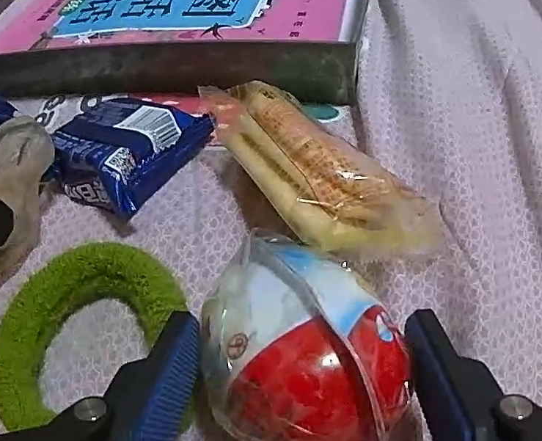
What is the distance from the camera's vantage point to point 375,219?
140mm

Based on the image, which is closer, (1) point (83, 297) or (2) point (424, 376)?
(2) point (424, 376)

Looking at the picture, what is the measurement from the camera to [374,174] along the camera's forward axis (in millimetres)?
143

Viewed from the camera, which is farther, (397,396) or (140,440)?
(397,396)

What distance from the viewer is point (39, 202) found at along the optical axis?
0.633 ft

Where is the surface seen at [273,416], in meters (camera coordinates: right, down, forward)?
(0.000, 0.042, 0.091)

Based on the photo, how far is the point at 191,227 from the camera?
0.570 feet

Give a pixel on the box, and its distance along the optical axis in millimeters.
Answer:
[177, 69], 229 millimeters

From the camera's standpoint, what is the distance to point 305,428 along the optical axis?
88 millimetres

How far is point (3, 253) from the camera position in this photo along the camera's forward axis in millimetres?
160

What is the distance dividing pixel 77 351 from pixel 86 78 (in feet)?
0.57

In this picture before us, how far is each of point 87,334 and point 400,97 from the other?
175 mm

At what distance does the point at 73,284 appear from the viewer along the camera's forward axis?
147mm

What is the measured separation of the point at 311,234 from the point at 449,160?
0.268 ft

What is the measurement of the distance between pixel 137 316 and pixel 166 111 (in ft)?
0.31

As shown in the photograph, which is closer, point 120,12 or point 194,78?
point 194,78

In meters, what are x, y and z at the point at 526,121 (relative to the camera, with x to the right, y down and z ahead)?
(0.123, -0.047, 0.189)

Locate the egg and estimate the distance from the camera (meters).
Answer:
(309, 365), 0.091 meters

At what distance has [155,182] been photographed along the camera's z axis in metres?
0.19
